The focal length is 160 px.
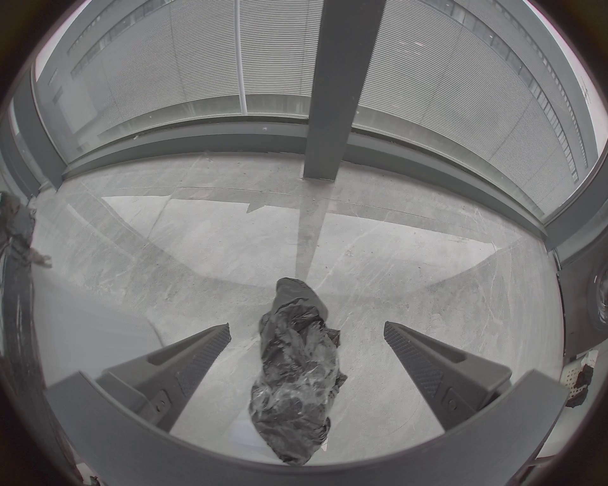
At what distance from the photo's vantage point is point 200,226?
0.798ft

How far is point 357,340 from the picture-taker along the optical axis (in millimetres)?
185

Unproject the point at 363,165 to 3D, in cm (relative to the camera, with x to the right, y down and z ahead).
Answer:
(13.5, -17.7, 34.3)

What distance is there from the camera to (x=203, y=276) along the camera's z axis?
0.679 ft

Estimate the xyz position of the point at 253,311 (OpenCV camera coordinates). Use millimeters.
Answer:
(-64, 86, 194)

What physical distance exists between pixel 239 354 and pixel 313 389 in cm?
11.0

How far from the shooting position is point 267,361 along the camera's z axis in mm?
121

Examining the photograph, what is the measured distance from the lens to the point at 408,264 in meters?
0.24

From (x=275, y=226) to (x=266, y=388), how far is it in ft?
0.68

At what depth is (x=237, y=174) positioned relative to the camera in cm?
30.1

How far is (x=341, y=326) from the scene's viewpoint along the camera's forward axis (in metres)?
0.19

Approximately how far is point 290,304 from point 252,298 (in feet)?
0.29

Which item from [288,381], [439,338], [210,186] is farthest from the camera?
[210,186]

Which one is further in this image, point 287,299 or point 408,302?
point 408,302

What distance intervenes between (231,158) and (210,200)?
0.12 meters

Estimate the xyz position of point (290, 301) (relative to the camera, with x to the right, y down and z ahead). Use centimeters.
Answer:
(-1.1, 5.0, 13.6)

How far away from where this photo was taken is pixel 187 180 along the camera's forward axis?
289 millimetres

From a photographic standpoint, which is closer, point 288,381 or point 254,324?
point 288,381

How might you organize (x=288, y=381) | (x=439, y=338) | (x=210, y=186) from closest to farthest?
(x=288, y=381) → (x=439, y=338) → (x=210, y=186)

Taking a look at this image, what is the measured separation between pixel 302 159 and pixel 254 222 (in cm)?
18.5

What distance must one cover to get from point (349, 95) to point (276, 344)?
0.29 meters

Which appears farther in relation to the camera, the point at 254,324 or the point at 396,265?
the point at 396,265

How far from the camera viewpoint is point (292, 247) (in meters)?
0.24
